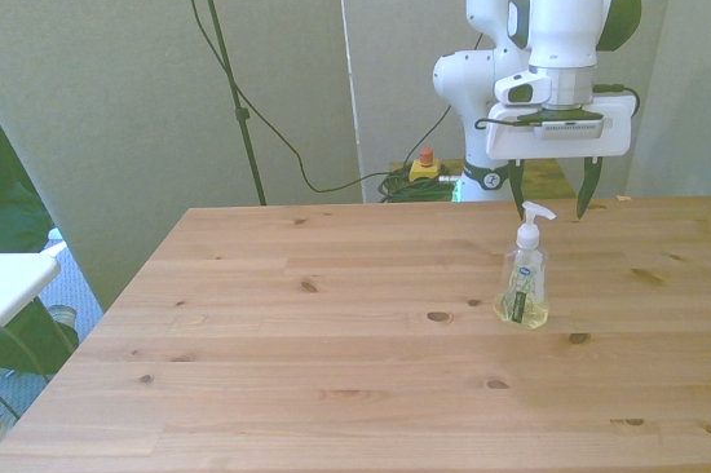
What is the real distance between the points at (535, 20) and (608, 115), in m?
0.16
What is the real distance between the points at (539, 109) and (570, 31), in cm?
10.3
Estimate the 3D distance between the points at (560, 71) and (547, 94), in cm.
3.1
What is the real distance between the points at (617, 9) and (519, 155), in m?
0.23
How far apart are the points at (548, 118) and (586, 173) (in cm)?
10.3
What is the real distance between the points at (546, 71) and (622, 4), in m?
0.15
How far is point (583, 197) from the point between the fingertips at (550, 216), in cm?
5.7
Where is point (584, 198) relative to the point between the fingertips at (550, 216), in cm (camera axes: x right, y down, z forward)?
4.4, -2.5, -2.7
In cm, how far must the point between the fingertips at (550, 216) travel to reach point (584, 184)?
7.1
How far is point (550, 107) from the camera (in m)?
0.67
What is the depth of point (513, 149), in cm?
70.2
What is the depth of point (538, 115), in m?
0.68
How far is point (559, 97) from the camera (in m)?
0.64
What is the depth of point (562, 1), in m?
0.59
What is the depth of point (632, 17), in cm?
68.3
